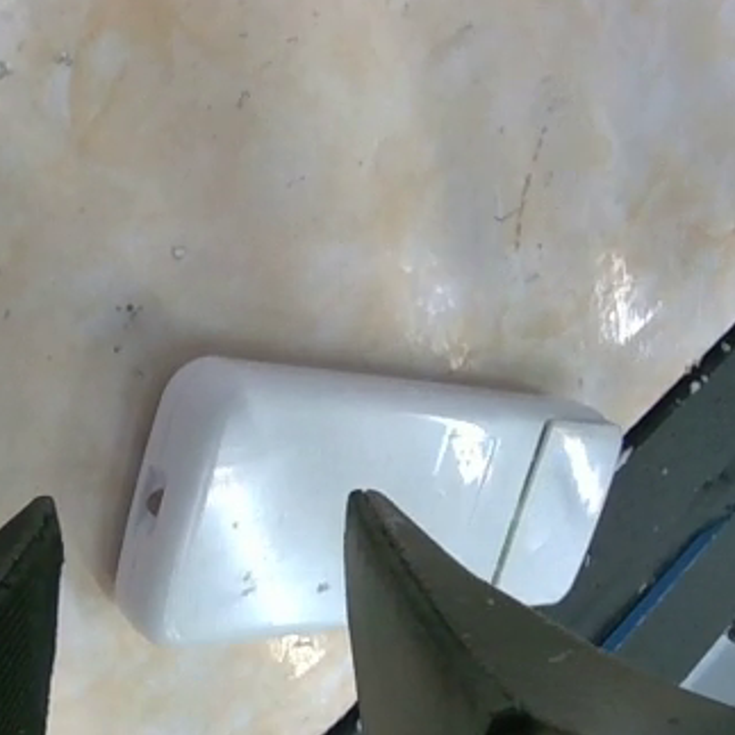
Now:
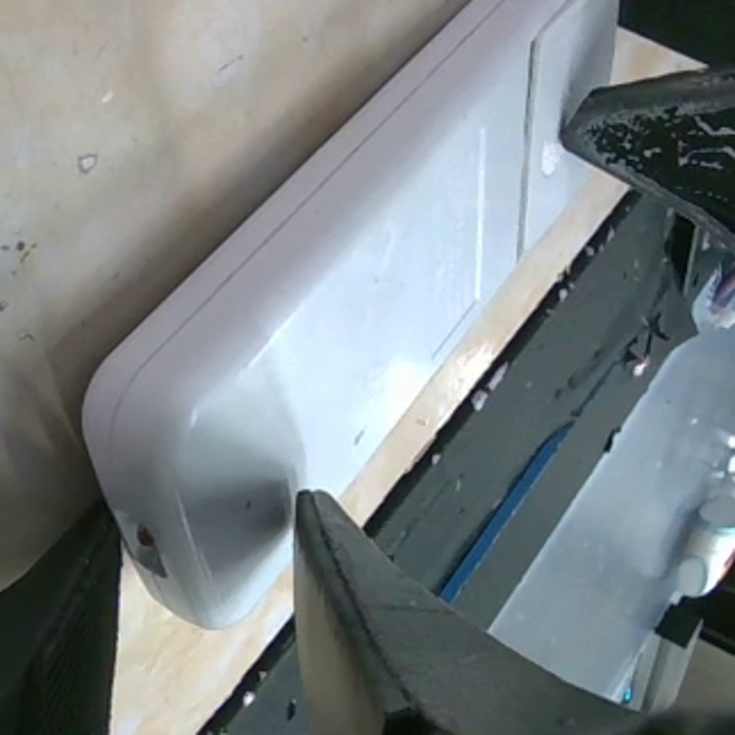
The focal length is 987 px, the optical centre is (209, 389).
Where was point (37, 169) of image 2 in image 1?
[141, 255]
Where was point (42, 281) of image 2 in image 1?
[147, 333]
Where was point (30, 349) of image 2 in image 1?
[140, 381]
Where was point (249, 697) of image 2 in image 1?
[362, 722]
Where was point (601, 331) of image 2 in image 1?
out of view
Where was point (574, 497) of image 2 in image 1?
out of view
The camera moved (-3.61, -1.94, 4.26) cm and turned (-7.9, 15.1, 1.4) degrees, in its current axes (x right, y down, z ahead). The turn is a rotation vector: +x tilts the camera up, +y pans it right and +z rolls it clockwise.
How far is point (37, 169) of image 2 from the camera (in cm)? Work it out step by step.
In image 1: (141, 255)
Lens distortion: small
Without the rotation = (141, 255) rotated by (7.9, -15.1, -1.4) degrees = (-144, 105)
Shift in x = -144 - 37 = -181 px
Pixels from centre = -144 - 209 = -353 px
Depth = (focal length · move right - pixels from centre · move ahead) / shift = (987 · (-3.61) - (-353) · 4.26) / (-181) = (-3563.07 - (-1503.78)) / (-181) = -2059.29 / (-181) = 11.4 cm
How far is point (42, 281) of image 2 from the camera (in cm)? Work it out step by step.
In image 1: (147, 333)
Lens distortion: small
Without the rotation = (147, 333) rotated by (7.9, -15.1, -1.4) degrees = (-132, 192)
Shift in x = -132 - 42 = -174 px
Pixels from centre = -132 - 209 = -341 px
Depth = (focal length · move right - pixels from centre · move ahead) / shift = (987 · (-3.61) - (-341) · 4.26) / (-174) = (-3563.07 - (-1452.66)) / (-174) = -2110.41 / (-174) = 12.1 cm
